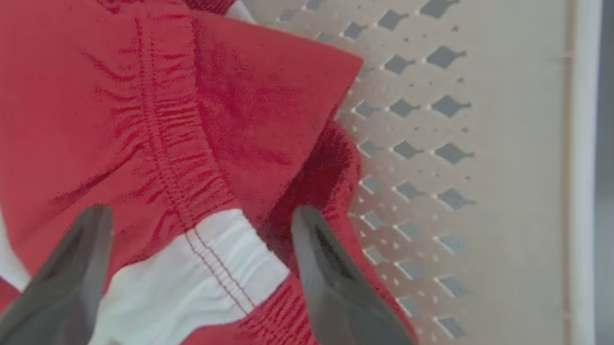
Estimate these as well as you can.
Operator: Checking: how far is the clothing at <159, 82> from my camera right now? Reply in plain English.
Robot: Roughly 5.0 in from the viewpoint.
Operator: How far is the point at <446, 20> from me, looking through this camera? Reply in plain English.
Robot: Maybe 5.4 in.
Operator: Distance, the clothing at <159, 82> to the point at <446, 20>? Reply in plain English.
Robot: Just about 3.2 in.
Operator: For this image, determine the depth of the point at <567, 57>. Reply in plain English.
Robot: Roughly 4.7 in from the viewpoint.
